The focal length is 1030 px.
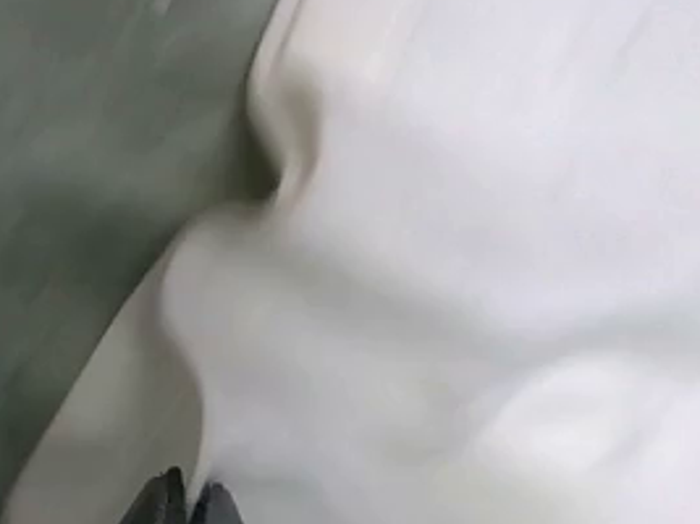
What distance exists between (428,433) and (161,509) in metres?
0.076

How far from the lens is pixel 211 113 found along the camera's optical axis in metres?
0.157

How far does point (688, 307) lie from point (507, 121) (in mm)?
59

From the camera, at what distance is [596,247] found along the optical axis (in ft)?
0.633

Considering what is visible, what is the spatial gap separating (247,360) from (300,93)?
4.3 centimetres

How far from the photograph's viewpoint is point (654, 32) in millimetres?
191

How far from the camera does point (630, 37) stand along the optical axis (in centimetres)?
18.9

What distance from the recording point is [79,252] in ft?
0.499

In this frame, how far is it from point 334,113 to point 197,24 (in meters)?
0.026

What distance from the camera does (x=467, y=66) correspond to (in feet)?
0.573

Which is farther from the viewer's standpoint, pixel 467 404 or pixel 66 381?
pixel 467 404

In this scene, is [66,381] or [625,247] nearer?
[66,381]

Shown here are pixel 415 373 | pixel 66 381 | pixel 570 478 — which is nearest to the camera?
pixel 66 381

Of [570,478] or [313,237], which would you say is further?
[570,478]

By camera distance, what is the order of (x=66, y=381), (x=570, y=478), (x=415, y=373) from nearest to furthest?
(x=66, y=381) < (x=415, y=373) < (x=570, y=478)

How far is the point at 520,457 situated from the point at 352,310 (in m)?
0.053

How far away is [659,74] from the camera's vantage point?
19.4 cm

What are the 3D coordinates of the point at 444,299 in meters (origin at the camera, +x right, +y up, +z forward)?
(0.016, -0.007, 0.178)

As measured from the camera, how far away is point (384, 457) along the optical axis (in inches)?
7.39

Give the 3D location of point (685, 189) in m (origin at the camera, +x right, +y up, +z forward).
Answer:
(0.062, 0.013, 0.202)

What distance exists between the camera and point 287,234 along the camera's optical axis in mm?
165

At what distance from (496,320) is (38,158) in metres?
0.085

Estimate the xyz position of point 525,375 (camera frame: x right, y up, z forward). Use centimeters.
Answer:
(3.3, -2.2, 19.7)
